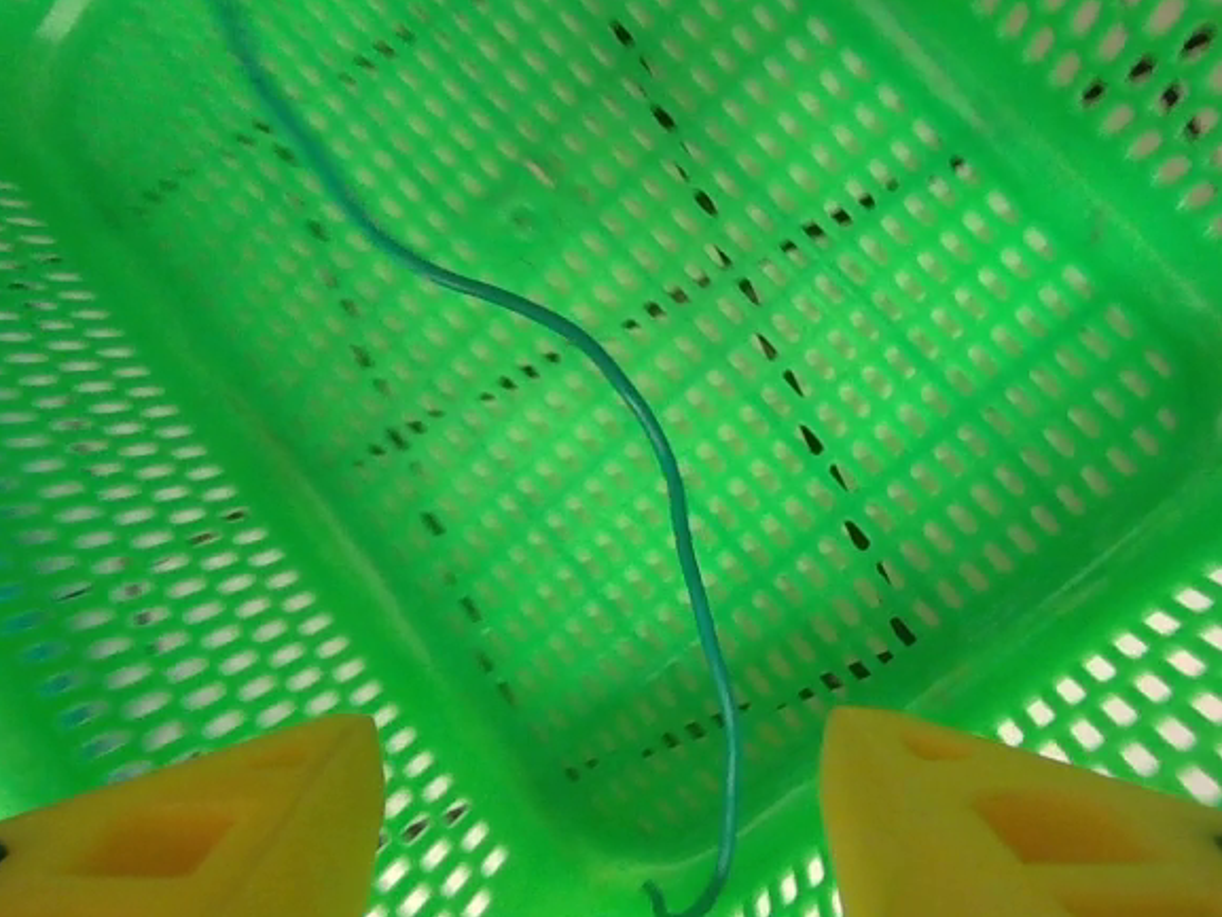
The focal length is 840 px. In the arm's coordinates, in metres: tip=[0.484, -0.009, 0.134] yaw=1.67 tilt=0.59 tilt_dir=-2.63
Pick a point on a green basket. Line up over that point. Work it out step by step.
Green basket: at (964, 246)
Where the gripper would land: (719, 620)
Error right in the picture ≈ 0.058 m
Error up in the picture ≈ 0.085 m
Picture right, in the arm's axes = (cos(yaw), sin(yaw)) = (cos(1.67), sin(1.67)) = (-0.099, 0.995)
Picture up, in the arm's axes = (-sin(yaw), cos(yaw)) = (-0.995, -0.099)
Move = error right * picture right + error up * picture up = 0.058 * (-0.099, 0.995) + 0.085 * (-0.995, -0.099) = (-0.090, 0.049) m
New position = tip + move = (0.484, -0.009) + (-0.090, 0.049) = (0.394, 0.040) m
Length of the move = sqrt((-0.090)^2 + 0.049^2) = 0.102 m
Already lined up (within 0.02 m)? 0.102 >= 0.02, so no
